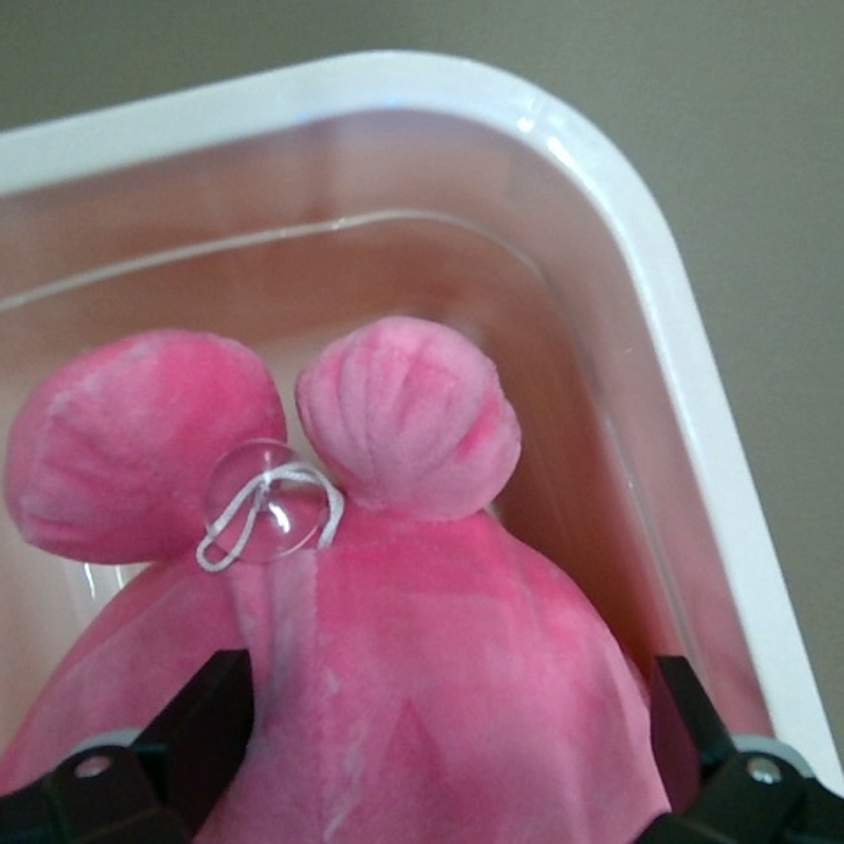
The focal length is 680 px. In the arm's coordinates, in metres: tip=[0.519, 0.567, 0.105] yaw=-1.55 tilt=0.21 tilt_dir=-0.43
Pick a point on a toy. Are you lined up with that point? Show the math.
Toy: pixel (449, 723)
Going straight down, the gripper lands at: (458, 672)
Error right in the picture ~ -0.003 m
Error up in the picture ~ -0.006 m
Picture right, in the arm's axes = (cos(yaw), sin(yaw)) = (cos(-1.55), sin(-1.55)) = (0.021, -1.000)
Picture up, in the arm's axes = (-sin(yaw), cos(yaw)) = (1.000, 0.021)
Move = error right * picture right + error up * picture up = -0.003 * (0.021, -1.000) + (-0.006) * (1.000, 0.021) = (-0.006, 0.003) m
Target = tip + move = (0.519, 0.567) + (-0.006, 0.003) = (0.513, 0.570) m
Distance to move = sqrt((-0.006)**2 + 0.003**2) = 0.007 m
Lined up (within 0.02 m)? 0.007 < 0.02, so yes
